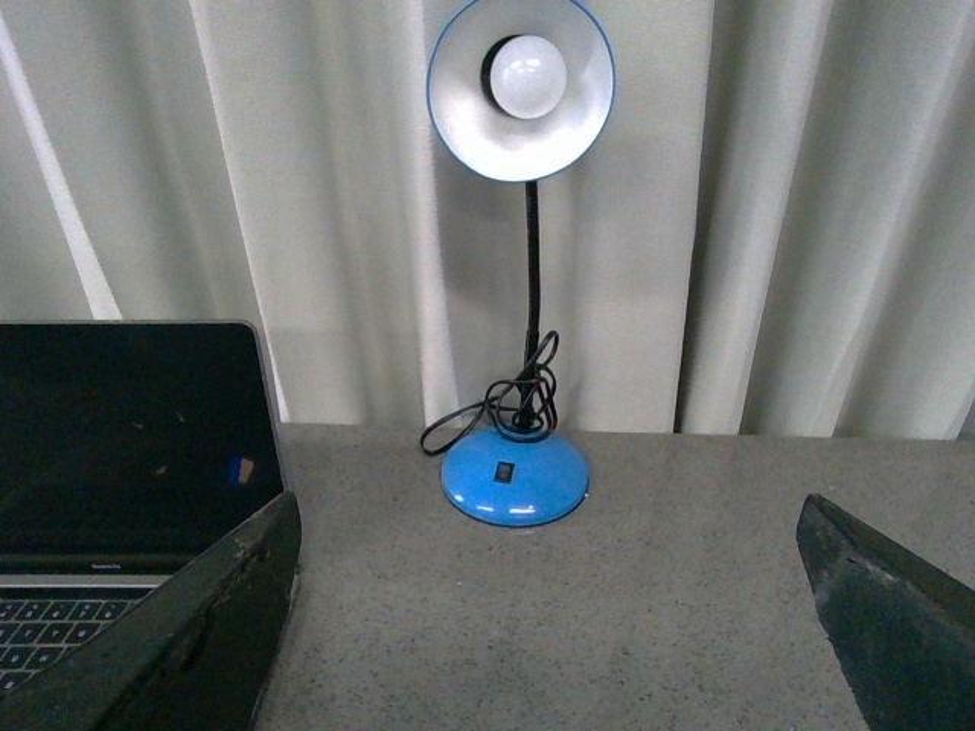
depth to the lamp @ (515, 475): 538 millimeters.
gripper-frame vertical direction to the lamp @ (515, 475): Down.
